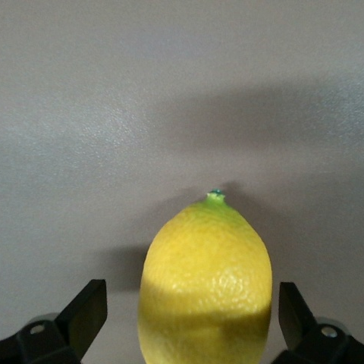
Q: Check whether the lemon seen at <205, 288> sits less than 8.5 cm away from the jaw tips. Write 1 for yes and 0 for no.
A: 1
